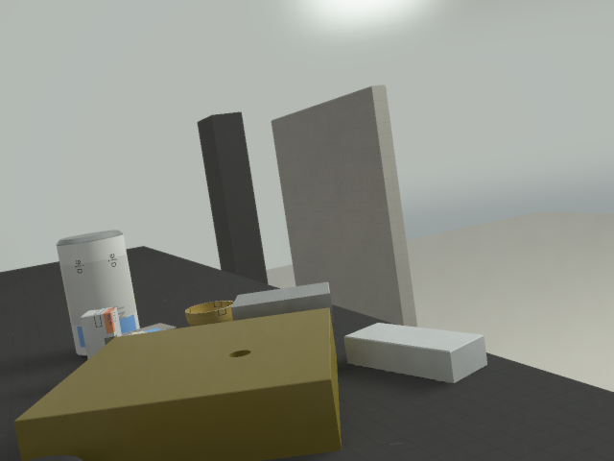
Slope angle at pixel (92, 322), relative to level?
90°
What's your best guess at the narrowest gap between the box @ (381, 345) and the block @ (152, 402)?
0.8 cm
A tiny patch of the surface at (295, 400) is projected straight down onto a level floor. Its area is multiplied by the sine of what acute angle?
0°
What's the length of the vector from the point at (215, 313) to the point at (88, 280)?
13.2 cm
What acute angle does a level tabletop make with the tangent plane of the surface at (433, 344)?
2°
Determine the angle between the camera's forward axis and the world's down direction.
84°
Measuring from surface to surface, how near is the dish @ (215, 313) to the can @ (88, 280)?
4.9 cm
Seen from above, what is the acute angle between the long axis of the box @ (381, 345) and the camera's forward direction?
41°
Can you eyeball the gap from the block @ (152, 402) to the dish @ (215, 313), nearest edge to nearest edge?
13.7 cm
